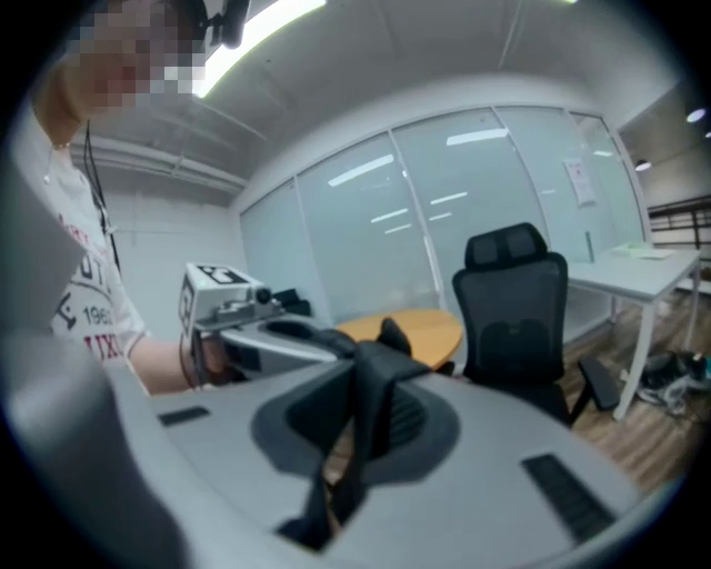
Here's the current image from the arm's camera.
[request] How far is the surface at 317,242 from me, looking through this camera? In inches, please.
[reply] 62.2in
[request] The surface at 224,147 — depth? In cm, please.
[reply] 162.7cm
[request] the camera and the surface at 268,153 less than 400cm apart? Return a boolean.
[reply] true
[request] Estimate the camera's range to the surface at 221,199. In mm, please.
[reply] 1939mm
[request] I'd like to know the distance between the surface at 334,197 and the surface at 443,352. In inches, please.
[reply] 59.0in
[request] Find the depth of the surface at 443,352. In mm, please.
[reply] 566mm
